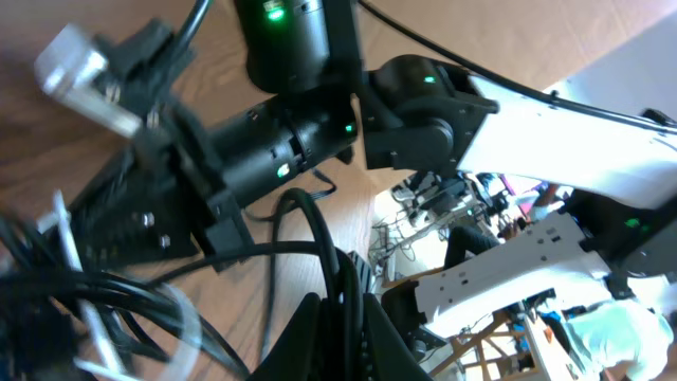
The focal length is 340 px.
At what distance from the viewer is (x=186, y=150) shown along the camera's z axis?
18.8 centimetres

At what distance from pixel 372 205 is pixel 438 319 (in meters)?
0.55

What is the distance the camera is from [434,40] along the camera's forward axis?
0.78 m

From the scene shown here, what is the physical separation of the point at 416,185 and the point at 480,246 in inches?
45.22

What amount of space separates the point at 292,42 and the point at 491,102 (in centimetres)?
12.7

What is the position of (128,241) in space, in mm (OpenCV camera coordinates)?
(-121, 29, 193)

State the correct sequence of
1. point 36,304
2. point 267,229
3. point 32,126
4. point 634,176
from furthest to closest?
point 267,229
point 32,126
point 634,176
point 36,304

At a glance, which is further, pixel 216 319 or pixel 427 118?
pixel 216 319

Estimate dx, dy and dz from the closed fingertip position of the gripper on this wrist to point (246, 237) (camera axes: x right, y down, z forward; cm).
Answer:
(-5.4, -0.7, 10.6)

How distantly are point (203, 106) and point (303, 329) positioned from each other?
573 mm

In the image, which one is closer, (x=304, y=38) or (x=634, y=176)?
(x=304, y=38)

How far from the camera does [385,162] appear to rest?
221 mm

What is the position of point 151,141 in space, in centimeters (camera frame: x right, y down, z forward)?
(-10.3, -2.7, 18.6)

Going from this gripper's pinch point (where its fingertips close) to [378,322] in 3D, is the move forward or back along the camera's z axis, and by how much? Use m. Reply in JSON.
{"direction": "back", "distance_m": 0.020}

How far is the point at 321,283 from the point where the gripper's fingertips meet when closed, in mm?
498

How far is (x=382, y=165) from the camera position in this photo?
22.3 centimetres

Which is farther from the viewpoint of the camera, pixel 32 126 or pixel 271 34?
pixel 32 126

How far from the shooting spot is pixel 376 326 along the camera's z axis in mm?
73

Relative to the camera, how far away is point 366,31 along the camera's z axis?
797 mm

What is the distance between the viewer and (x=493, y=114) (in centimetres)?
21.3

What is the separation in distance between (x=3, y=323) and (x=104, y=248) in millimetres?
51

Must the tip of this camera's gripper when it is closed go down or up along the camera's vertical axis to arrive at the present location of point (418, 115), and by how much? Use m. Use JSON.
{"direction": "up", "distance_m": 0.079}

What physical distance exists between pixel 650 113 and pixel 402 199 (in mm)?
2978

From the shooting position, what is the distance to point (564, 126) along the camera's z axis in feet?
0.75

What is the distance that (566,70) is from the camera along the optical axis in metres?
0.77

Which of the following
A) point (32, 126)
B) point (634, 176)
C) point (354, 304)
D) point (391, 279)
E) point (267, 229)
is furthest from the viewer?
point (391, 279)

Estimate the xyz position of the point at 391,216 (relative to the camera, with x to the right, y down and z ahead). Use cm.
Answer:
(47.2, 23.3, 320.8)
